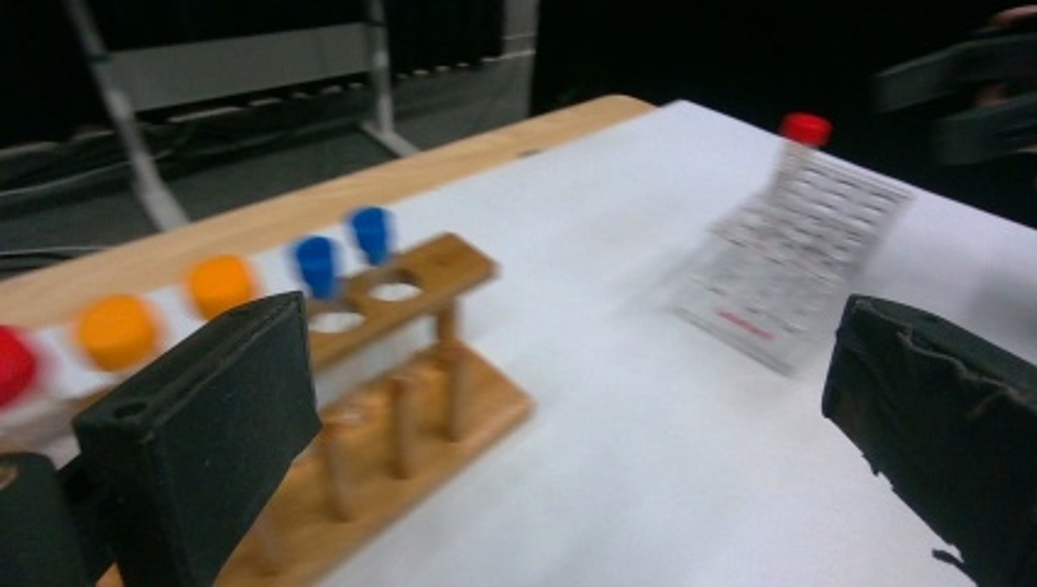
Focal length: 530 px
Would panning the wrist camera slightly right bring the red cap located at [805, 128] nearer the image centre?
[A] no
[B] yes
B

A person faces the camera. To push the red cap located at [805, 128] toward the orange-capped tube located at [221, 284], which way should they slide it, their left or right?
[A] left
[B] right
B

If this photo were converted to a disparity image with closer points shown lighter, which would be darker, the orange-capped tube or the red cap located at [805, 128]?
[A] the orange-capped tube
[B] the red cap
B

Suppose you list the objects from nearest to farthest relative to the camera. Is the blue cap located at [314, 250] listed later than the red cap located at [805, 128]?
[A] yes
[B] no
B

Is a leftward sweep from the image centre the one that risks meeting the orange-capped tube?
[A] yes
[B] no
A

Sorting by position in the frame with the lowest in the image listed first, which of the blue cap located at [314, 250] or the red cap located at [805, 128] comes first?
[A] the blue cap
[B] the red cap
A

